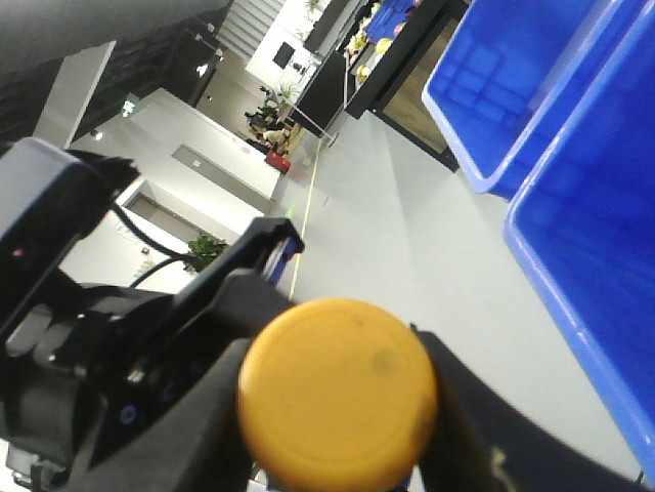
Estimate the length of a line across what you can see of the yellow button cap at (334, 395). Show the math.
Actual span ≈ 3.6 cm
Edge pixels: (237, 395), (437, 395)
Span in pixels = 437 − 237 = 200 px
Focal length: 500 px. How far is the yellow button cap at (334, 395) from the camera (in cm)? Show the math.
Distance = focal length × actual span ÷ span in pixels = 500 × 3.6 ÷ 200 = 9.0 cm
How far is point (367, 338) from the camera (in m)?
0.10
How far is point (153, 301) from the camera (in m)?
0.17
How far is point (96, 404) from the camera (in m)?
0.15
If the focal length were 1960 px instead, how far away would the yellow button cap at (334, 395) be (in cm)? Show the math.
Distance = focal length × actual span ÷ span in pixels = 1960 × 3.6 ÷ 200 = 35.3 cm
